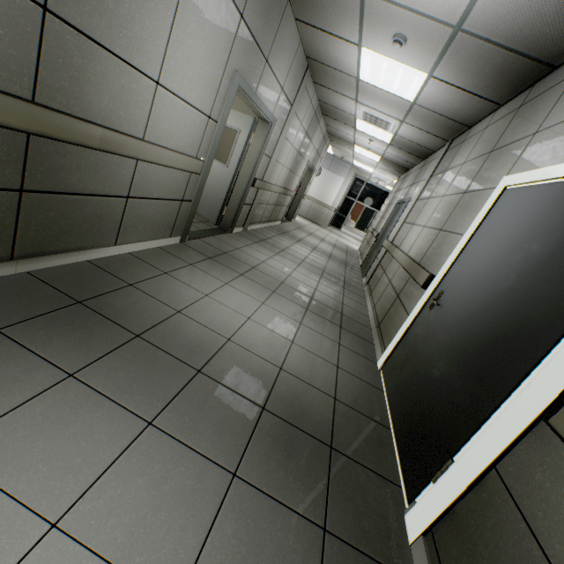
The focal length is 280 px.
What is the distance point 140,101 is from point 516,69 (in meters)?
3.65

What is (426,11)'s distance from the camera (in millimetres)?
2701

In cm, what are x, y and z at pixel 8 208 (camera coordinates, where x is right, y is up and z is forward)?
(-172, 46, 178)

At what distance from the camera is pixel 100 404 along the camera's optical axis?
1.42 metres

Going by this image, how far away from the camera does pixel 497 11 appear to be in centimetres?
236

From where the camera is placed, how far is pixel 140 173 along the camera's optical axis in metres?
2.66

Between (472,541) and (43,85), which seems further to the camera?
(43,85)

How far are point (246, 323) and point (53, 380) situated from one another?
1.55 metres

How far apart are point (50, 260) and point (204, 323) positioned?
4.20 feet

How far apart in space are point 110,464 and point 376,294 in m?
4.52

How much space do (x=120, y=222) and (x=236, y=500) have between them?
252 centimetres

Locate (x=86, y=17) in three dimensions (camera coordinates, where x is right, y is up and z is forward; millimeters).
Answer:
(-1155, 1567, 1669)

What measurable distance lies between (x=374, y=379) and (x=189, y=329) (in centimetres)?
188

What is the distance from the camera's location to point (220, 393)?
1830 millimetres

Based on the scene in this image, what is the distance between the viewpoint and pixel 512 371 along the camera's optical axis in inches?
55.6

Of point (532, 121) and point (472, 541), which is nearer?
point (472, 541)

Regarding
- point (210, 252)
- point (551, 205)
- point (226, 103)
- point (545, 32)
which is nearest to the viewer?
point (551, 205)

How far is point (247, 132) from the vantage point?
16.3ft

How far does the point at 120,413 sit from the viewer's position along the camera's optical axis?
1.43 metres

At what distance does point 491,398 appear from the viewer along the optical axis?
1.45 m

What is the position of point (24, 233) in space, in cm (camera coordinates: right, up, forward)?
(-177, 34, 194)

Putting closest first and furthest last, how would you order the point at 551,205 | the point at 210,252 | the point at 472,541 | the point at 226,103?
the point at 472,541 → the point at 551,205 → the point at 226,103 → the point at 210,252

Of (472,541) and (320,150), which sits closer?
(472,541)
